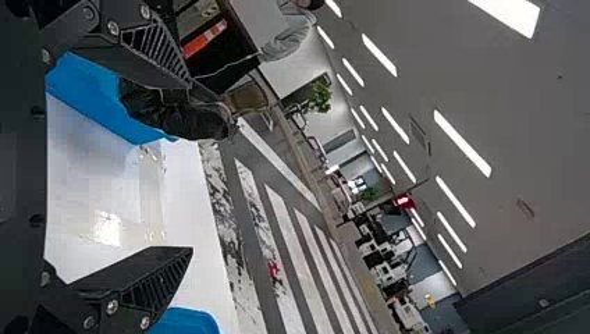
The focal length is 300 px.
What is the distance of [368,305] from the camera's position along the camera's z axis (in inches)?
242.64

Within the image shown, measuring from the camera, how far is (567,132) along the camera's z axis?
8.121 ft

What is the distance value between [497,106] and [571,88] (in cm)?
99.5

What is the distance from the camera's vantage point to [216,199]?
2525 millimetres

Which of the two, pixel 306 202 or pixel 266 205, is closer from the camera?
pixel 266 205

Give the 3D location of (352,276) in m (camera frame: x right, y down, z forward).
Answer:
(1.133, 2.368, 6.449)

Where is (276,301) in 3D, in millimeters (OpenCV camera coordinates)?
(-198, 1143, 2534)

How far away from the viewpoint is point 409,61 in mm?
4741

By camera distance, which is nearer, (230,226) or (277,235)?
(230,226)

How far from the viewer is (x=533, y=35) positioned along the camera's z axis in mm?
2091

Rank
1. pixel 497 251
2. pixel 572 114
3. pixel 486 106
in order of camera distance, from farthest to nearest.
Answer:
pixel 497 251
pixel 486 106
pixel 572 114

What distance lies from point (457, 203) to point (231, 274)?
5.421 m

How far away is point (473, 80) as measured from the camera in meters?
3.368

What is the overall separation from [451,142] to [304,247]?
2881 mm

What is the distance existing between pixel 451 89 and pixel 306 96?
4282mm

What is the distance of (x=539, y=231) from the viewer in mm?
3712

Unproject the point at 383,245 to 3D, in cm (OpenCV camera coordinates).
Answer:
(261.2, 250.2, 942.6)

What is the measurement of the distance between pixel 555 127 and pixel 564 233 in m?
1.425

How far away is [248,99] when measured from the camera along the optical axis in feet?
8.825

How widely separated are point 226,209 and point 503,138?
314.3 centimetres

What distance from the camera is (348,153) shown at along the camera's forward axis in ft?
26.701

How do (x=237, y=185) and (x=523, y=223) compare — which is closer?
(x=237, y=185)

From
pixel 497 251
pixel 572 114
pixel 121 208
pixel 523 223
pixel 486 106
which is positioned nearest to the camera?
pixel 121 208
